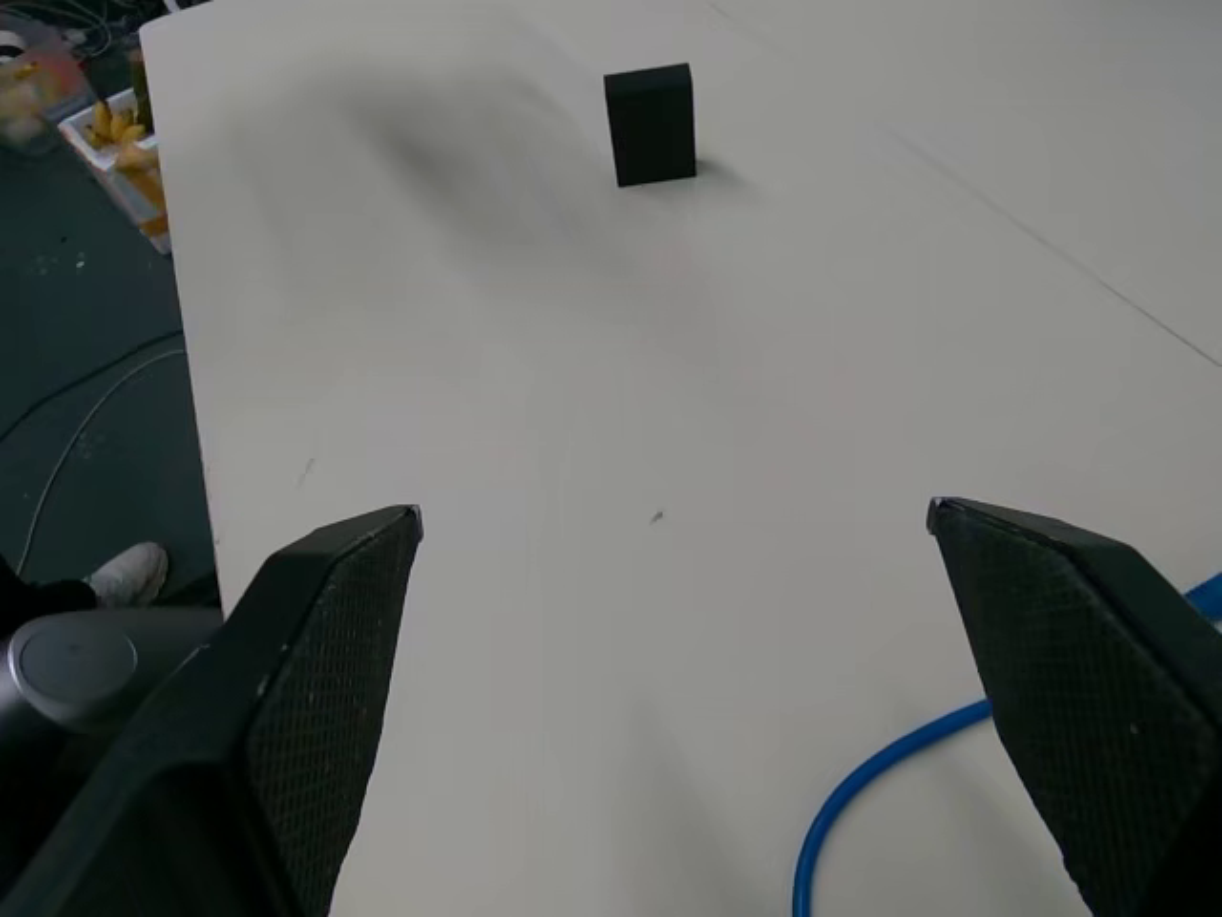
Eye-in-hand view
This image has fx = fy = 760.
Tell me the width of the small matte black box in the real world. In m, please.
0.040 m

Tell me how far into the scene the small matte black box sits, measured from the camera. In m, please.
0.366 m

